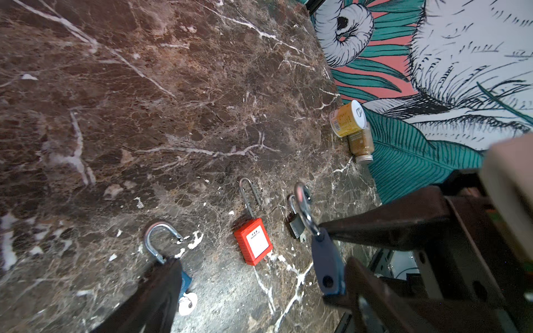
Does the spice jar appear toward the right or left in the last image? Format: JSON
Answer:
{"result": "right"}
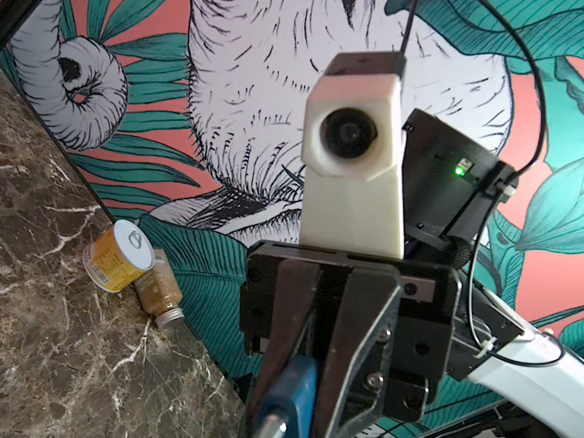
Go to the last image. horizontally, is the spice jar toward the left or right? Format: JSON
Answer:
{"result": "left"}
